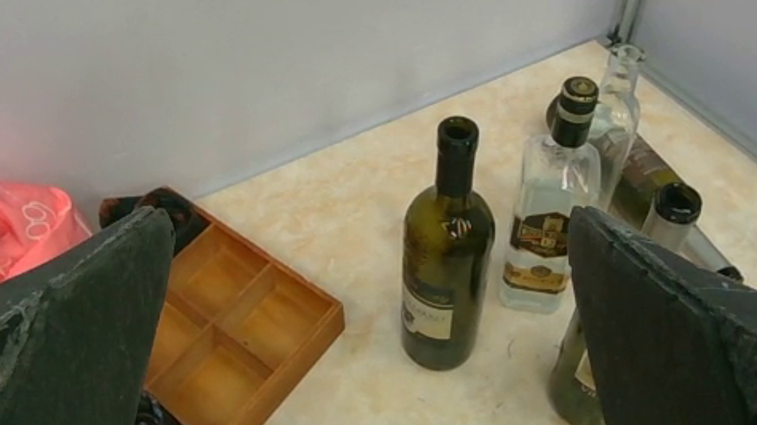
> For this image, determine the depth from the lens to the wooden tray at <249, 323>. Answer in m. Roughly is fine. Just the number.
0.70
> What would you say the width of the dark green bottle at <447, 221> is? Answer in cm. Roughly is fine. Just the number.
7
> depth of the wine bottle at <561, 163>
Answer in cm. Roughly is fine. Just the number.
57
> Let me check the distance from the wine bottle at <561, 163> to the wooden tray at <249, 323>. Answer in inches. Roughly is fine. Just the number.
14
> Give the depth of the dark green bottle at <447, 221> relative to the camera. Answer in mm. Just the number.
534
